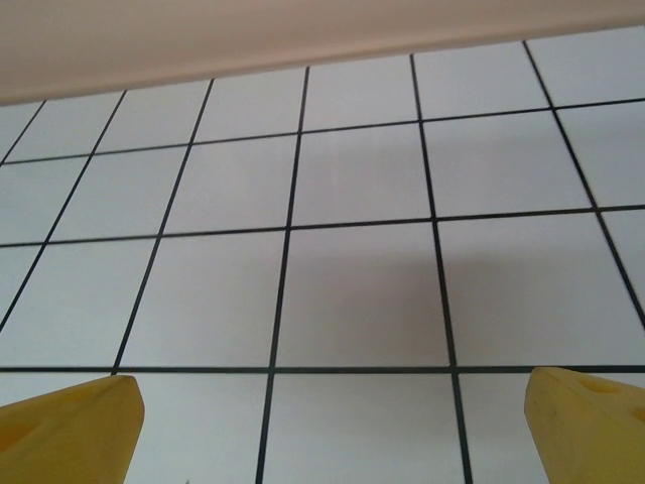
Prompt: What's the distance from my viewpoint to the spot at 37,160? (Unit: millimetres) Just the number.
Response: 378

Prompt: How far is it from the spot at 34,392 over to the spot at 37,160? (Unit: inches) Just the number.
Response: 9.4

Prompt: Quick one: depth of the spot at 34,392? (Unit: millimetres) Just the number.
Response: 241

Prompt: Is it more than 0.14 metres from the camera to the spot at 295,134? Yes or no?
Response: Yes

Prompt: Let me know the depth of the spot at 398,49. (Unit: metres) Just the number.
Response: 0.388

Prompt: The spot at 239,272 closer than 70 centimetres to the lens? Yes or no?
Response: Yes

